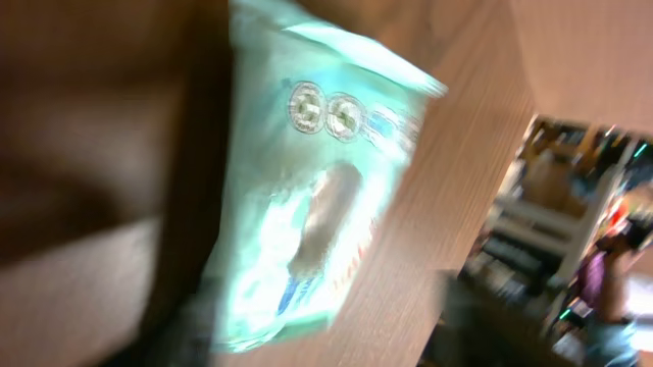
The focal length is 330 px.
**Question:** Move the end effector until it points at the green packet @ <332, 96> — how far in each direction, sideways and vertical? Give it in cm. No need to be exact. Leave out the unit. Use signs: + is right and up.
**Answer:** [0, 5]

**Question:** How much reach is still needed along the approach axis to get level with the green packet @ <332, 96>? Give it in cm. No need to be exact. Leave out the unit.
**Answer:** 4

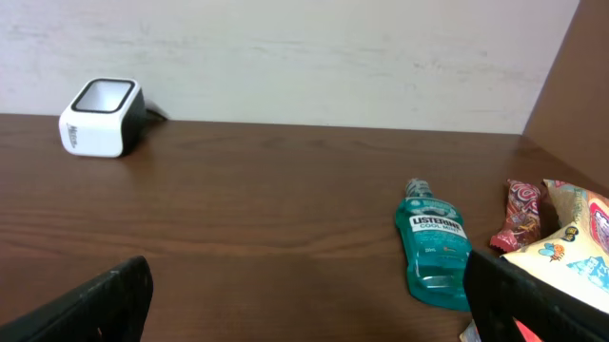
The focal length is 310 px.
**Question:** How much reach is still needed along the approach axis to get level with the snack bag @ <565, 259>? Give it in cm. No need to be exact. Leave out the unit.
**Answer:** 14

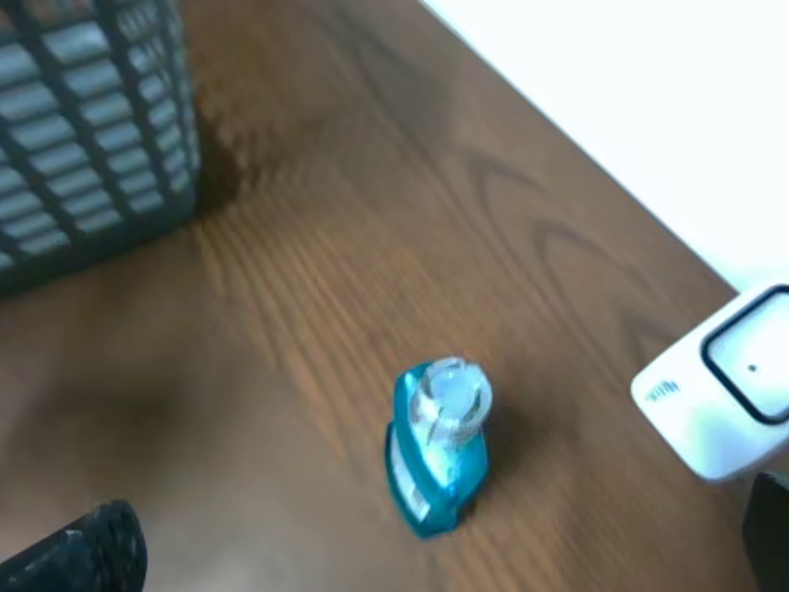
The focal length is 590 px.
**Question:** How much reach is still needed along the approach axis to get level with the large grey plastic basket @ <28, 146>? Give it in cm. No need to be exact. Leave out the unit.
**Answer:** 26

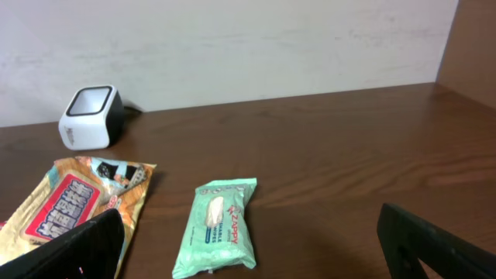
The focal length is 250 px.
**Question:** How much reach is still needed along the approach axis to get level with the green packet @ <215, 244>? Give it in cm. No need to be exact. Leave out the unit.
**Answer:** 11

